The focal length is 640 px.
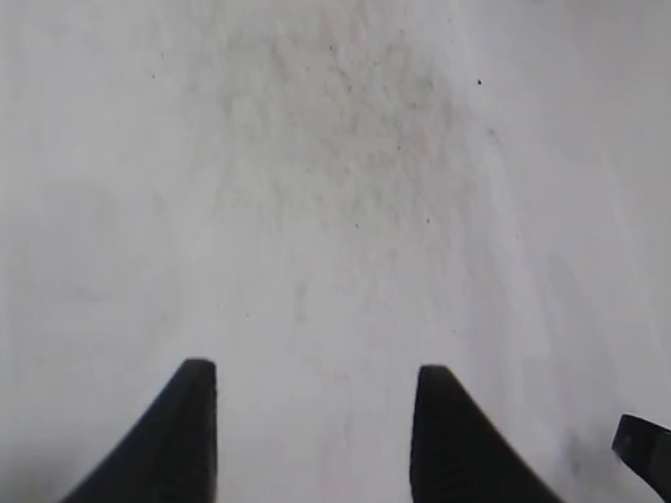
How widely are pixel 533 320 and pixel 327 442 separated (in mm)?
195

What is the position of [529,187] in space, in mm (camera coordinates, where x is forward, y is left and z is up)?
(434, -130, 43)

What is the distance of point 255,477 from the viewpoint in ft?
0.61

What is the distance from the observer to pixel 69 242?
0.549 ft

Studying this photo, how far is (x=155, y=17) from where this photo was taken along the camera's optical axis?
0.723 ft

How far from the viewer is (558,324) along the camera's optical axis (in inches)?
15.38

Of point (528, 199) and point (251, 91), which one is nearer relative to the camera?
point (251, 91)

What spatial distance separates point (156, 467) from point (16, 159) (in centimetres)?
11.2

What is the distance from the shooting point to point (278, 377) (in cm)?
20.6

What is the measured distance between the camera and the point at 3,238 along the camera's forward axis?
0.15 metres

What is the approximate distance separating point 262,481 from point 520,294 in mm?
222

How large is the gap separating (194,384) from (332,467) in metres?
0.12

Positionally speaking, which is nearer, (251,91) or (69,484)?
(69,484)

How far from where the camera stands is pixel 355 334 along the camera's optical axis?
0.24 meters

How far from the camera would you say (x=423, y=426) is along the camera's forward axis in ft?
0.36

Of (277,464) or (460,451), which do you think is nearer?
(460,451)

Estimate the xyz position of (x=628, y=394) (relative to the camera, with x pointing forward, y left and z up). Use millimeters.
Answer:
(438, -192, -93)

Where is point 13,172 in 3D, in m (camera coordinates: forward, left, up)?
(0.162, 0.083, 0.020)

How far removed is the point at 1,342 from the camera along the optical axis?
14.7cm

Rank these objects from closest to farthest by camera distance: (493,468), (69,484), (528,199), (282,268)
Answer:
(493,468) → (69,484) → (282,268) → (528,199)

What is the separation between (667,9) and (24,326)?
69.4 cm

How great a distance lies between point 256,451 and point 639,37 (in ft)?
2.11

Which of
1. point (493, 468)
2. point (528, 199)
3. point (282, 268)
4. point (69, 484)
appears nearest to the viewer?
point (493, 468)
